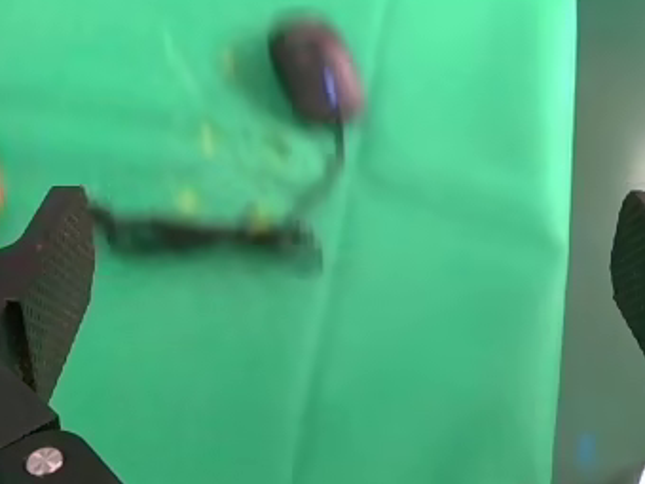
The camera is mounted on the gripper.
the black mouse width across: 54 mm
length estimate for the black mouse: 85 mm
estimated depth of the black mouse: 586 mm
